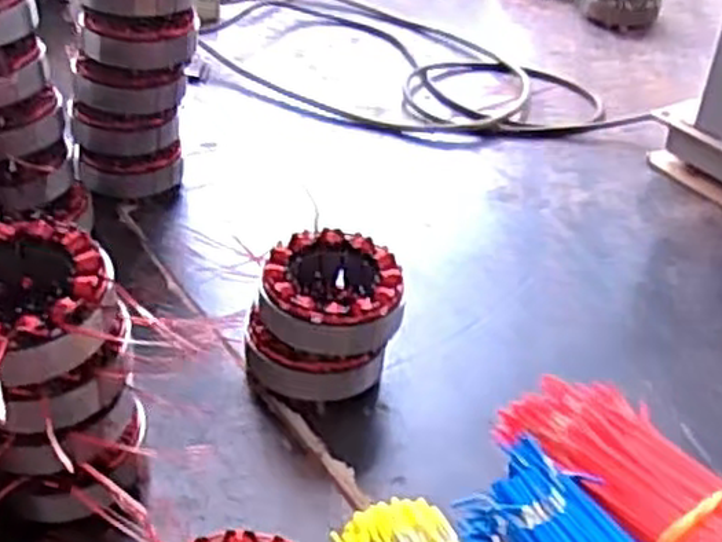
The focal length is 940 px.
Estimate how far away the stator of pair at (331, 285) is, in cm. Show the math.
Endpoints: (259, 292), (404, 292)
Physical span ≈ 8.8 cm
Span in pixels = 404 - 259 = 145 px
Distance = focal length · physical span / span in pixels = 940 · 8.8 / 145 = 57.0 cm
